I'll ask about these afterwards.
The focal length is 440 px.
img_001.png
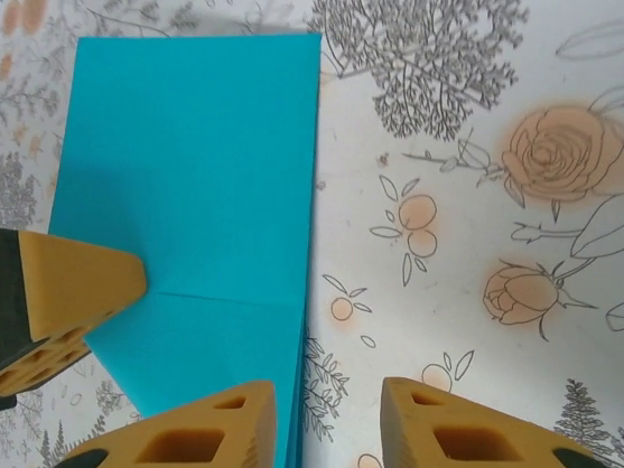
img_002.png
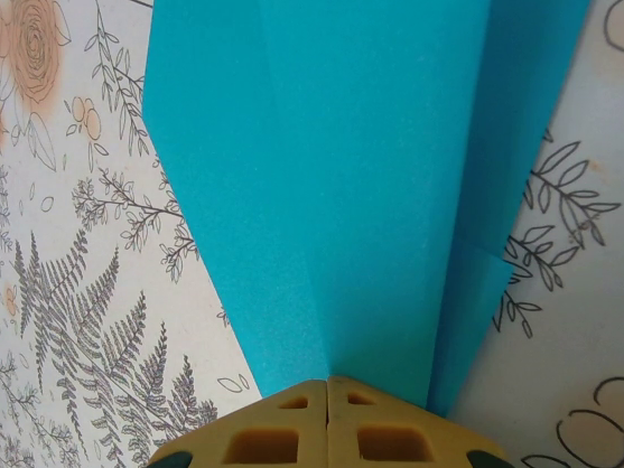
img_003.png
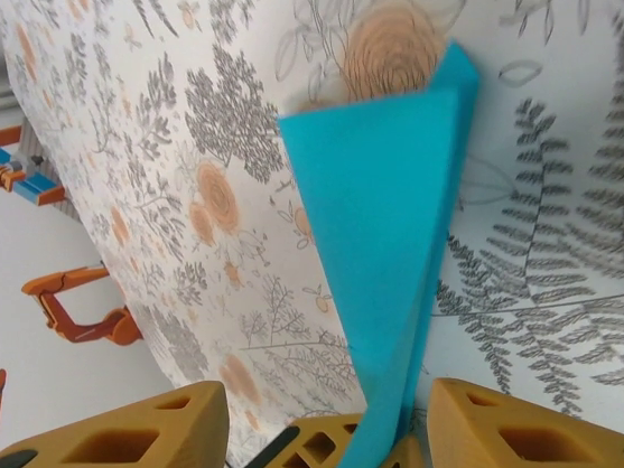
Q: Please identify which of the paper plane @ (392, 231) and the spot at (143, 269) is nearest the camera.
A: paper plane @ (392, 231)
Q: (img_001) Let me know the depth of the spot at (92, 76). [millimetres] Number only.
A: 188
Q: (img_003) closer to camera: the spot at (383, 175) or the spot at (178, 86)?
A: spot at (383, 175)
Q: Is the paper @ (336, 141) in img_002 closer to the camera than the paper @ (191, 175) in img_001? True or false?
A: true
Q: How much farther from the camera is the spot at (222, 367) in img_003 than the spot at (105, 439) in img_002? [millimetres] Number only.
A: 220
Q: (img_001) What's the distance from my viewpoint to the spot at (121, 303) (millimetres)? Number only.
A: 154
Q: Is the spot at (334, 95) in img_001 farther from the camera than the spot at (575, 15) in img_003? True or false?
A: true
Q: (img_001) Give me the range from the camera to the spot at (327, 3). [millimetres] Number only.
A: 167
